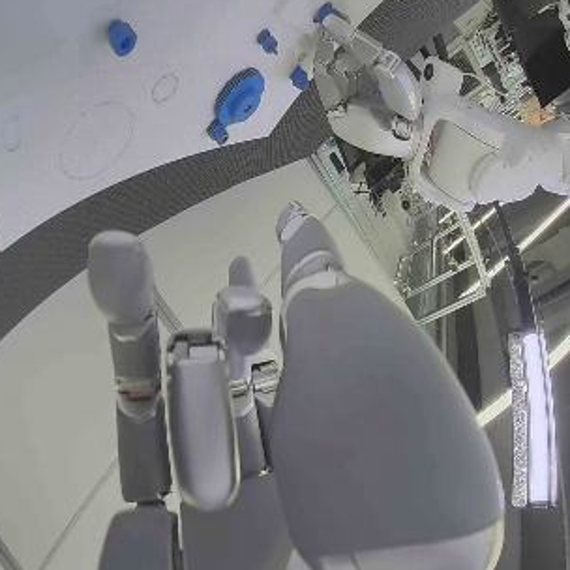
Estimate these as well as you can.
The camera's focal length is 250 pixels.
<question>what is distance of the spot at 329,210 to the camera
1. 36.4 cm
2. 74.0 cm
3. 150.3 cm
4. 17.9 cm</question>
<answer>3.</answer>
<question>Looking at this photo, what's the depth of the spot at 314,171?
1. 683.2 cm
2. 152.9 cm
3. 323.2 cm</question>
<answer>2.</answer>
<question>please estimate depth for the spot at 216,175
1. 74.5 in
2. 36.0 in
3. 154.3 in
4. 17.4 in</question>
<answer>4.</answer>
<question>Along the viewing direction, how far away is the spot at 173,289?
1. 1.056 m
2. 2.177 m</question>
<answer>1.</answer>
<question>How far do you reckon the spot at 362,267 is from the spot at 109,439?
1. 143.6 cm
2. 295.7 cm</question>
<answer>1.</answer>
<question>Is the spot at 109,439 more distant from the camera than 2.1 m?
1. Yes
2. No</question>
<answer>2.</answer>
